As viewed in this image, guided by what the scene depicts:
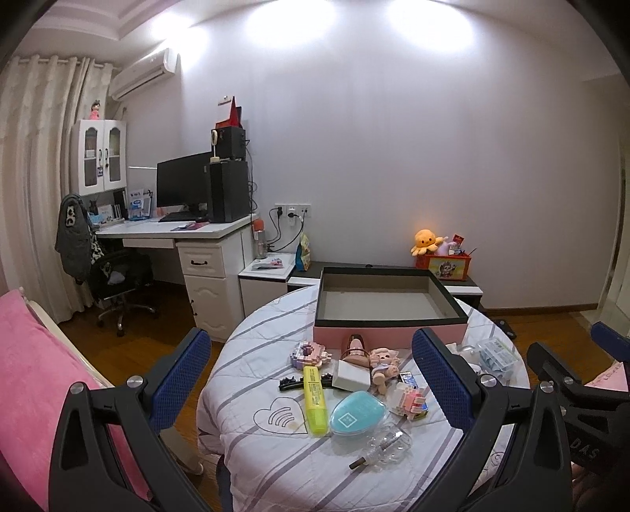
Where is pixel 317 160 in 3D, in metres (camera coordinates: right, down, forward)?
(0.054, -0.645, 1.498)

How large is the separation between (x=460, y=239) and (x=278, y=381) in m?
1.574

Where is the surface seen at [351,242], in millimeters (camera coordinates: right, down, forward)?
(283, -114, 1630)

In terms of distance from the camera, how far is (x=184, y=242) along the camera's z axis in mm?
1230

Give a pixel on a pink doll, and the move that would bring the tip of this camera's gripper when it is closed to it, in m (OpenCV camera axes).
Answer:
(384, 364), offset (0.110, 0.119, 0.187)

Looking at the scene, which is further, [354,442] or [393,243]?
[393,243]

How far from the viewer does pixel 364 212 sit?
1.552 meters

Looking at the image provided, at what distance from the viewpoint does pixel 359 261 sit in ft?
5.442

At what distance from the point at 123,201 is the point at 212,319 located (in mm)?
1653

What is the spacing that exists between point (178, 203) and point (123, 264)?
0.651 metres

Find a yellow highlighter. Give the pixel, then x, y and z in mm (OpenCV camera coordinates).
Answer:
(315, 400), at (8, 179, 271)

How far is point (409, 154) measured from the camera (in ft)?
4.510

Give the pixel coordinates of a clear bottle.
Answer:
[384,449]

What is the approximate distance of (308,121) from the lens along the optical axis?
142.1cm

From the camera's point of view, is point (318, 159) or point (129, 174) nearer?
point (318, 159)

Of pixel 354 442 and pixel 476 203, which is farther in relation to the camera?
pixel 476 203

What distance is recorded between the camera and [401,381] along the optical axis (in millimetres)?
311

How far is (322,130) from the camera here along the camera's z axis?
1.426m

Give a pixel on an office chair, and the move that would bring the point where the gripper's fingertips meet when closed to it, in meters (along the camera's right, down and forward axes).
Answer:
(118, 276), offset (-1.386, 0.090, 1.231)

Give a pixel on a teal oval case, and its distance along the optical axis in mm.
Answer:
(356, 412), 238 mm

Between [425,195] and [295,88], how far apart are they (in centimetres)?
113.8

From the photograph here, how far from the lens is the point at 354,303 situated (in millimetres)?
541
